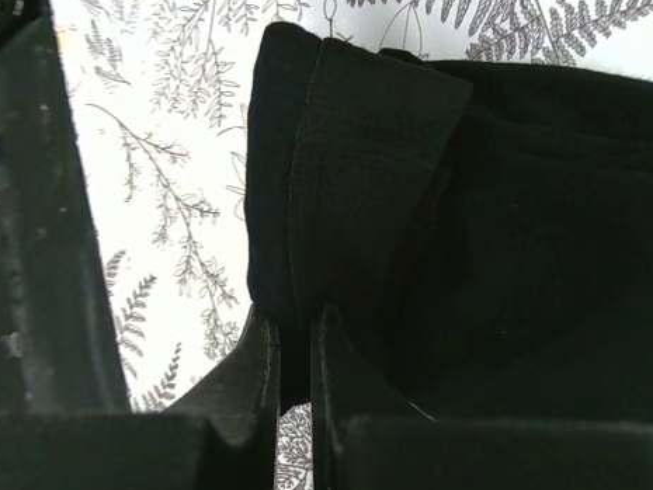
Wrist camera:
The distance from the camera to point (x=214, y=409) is 79 millimeters.
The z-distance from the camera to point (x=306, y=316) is 129 millimeters.
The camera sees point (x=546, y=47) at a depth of 150 millimeters.
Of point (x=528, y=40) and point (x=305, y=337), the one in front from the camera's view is point (x=305, y=337).
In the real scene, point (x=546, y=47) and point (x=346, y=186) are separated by 70 millimeters, point to point.
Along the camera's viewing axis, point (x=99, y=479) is 31 millimeters out.
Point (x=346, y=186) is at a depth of 132 millimeters.
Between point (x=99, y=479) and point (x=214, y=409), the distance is 48 millimeters.
